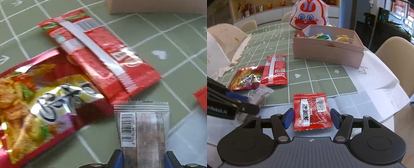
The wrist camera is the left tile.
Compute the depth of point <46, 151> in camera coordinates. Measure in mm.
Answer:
Its depth is about 168 mm.
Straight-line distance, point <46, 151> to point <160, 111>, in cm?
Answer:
It comes to 10.0 cm.
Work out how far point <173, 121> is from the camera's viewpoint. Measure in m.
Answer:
Depth: 0.189 m.
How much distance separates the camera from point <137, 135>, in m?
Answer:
Point <137, 135> sits about 0.144 m away.
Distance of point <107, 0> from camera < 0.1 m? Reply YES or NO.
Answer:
NO.
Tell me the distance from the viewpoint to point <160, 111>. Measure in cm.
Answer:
Roughly 15.6 cm.
